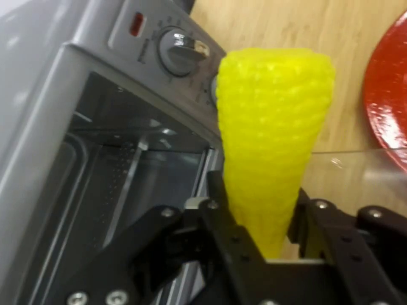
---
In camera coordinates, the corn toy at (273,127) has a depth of 4.5 inches.
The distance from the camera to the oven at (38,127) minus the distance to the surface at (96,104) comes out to -3.2 inches.
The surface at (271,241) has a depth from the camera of 5.7 inches.
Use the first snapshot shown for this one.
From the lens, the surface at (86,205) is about 16.9 inches away.
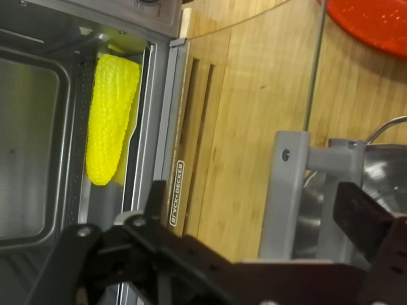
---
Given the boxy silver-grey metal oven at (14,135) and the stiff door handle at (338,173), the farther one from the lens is the boxy silver-grey metal oven.
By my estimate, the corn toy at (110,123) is 14.1 inches from the camera.
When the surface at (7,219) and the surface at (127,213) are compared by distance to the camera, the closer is the surface at (127,213).
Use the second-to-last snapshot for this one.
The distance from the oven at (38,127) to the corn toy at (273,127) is 6.6 inches.
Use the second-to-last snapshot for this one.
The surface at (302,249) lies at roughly 5.3 inches from the camera.
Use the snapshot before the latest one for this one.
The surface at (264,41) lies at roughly 17.5 inches from the camera.
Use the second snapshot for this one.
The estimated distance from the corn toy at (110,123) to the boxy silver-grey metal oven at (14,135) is 8.0 inches.
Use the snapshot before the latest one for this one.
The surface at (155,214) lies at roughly 4.6 inches from the camera.
